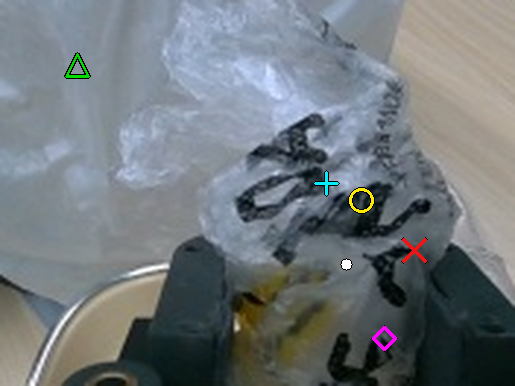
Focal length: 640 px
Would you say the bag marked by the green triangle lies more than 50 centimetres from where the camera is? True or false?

false

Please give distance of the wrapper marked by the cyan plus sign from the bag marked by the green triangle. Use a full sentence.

Going straight from the wrapper marked by the cyan plus sign to the bag marked by the green triangle covers 14.1 centimetres.

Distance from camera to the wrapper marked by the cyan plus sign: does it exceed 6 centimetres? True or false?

true

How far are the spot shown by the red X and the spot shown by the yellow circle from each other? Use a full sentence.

The spot shown by the yellow circle lies at a distance from the spot shown by the red X of about 1.0 centimetres.

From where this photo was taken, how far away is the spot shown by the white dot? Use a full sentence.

The z-distance from the camera to the spot shown by the white dot is 8.6 centimetres.

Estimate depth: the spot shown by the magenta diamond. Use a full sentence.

From where the picture was taken, the spot shown by the magenta diamond is about 8.8 centimetres away.

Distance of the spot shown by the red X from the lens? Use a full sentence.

Along the camera's viewing axis, the spot shown by the red X is 8.8 centimetres out.

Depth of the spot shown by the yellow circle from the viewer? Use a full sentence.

In this image, the depth of the spot shown by the yellow circle is roughly 8.8 centimetres.

